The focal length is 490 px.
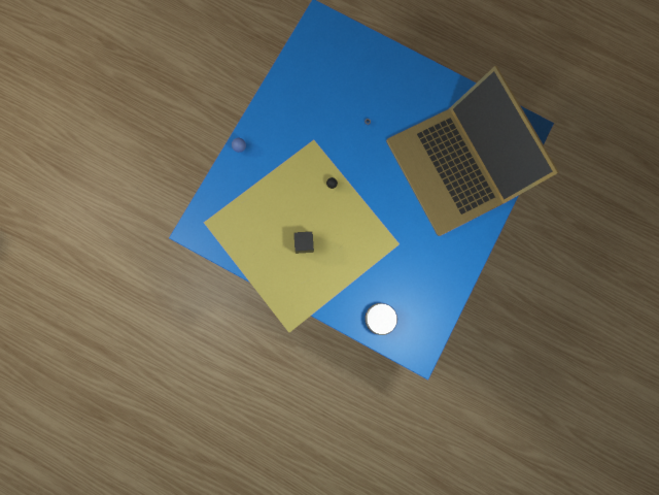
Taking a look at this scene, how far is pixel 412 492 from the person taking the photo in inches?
75.52

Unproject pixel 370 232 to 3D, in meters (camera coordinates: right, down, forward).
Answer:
(0.113, -0.042, 1.371)

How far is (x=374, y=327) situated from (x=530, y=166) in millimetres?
581

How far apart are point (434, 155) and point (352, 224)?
0.31 meters

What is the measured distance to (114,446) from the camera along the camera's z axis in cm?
190.9

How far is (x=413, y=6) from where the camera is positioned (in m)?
2.23

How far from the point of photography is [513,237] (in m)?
2.08

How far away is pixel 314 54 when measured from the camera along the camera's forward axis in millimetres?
1447

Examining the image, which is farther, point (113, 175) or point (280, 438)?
point (113, 175)

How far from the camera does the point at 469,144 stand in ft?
4.62

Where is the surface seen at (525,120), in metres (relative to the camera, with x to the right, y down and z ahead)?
(0.493, -0.320, 1.239)

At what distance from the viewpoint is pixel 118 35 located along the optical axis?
7.085ft

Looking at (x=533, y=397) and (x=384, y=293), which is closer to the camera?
(x=384, y=293)

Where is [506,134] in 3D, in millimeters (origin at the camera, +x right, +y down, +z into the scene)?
(465, -297, 1299)

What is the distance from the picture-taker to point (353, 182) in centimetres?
139.3

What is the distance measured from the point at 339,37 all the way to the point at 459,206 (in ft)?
2.01

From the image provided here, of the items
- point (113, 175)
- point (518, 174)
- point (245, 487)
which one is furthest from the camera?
point (113, 175)

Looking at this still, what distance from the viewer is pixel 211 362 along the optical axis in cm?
196.7

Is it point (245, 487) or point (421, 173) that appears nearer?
point (421, 173)

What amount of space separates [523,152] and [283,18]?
1.40 metres

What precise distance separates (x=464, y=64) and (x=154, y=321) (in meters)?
1.73

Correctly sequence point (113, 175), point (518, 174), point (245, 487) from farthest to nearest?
point (113, 175), point (245, 487), point (518, 174)
